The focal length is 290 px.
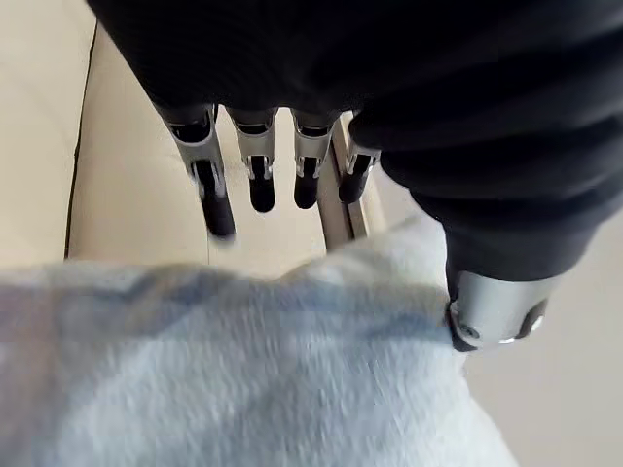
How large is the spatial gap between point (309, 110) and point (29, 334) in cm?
16.0

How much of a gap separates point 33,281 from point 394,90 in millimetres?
189

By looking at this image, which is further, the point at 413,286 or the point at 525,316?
the point at 413,286

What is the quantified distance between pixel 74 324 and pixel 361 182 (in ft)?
0.504

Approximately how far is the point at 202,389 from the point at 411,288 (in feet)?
0.326

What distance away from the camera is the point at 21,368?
0.413ft

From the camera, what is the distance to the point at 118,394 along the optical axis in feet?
0.399

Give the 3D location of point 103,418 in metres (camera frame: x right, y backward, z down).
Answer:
(-0.086, -0.117, 0.070)

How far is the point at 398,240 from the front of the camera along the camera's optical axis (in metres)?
0.162

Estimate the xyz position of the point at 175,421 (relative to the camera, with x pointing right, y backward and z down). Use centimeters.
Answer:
(-5.8, -11.9, 7.2)

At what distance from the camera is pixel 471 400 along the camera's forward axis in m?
0.124

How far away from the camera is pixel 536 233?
0.060 metres

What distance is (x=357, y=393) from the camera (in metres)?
0.119

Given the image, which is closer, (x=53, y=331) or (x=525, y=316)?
(x=525, y=316)

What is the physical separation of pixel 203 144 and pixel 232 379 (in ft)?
0.324

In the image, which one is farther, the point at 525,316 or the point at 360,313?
the point at 360,313

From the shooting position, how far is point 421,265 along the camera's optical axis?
5.66 inches

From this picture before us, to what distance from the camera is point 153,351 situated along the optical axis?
131 mm

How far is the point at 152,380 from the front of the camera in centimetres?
12.5

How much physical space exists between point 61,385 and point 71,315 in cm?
3.1

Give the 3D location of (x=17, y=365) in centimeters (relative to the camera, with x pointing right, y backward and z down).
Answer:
(-13.2, -12.7, 5.3)
